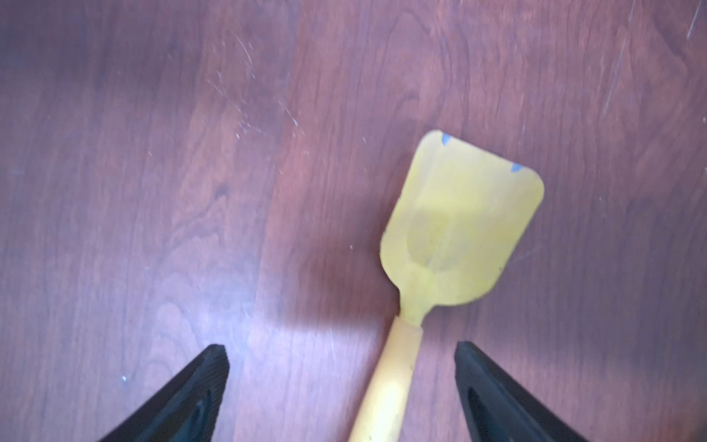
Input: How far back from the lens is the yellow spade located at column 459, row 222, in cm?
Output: 14.4
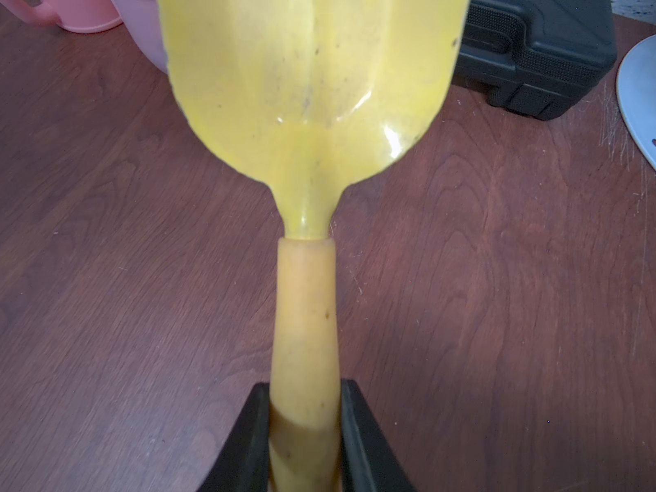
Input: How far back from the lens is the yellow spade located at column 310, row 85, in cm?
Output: 8.9
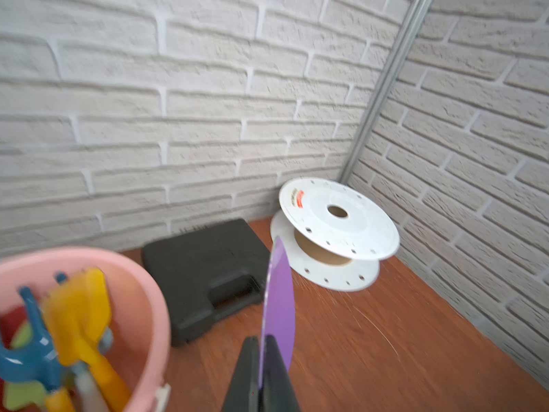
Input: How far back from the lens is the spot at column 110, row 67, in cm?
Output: 33.6
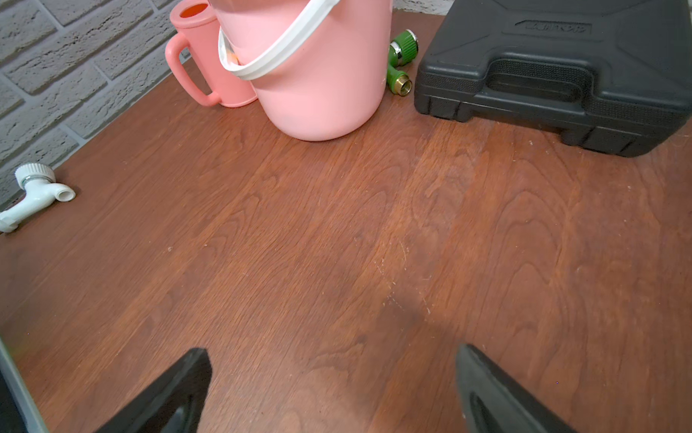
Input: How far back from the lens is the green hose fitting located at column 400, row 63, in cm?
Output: 38.7
